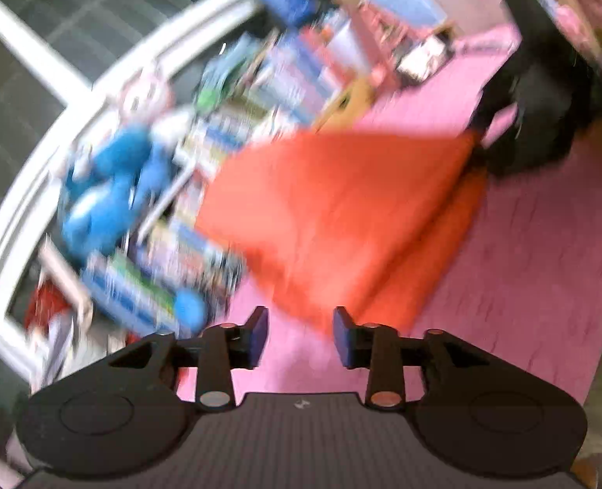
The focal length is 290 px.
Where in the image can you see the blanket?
[516, 264]

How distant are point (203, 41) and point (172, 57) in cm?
11.1

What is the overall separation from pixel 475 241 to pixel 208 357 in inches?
8.11

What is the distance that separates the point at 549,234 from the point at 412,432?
182mm

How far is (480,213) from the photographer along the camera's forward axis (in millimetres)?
208

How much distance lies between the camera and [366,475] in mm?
38

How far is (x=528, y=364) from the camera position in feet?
0.391

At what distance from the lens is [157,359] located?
7.3 cm

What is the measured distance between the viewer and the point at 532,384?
5.1 centimetres

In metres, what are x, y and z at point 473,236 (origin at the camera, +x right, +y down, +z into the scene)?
(0.137, -0.007, 0.203)

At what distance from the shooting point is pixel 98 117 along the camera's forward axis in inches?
23.63

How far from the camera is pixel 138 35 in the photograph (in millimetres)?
747

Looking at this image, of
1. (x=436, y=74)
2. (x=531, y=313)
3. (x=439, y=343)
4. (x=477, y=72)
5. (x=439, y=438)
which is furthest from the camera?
(x=436, y=74)

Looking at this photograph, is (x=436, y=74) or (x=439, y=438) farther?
(x=436, y=74)

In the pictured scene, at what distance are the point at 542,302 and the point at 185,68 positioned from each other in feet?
3.212

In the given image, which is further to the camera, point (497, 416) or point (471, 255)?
point (471, 255)

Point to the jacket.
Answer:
(334, 209)

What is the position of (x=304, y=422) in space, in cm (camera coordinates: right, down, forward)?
(0.1, 3.7, 5.2)

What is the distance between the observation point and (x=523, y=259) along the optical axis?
0.156 meters
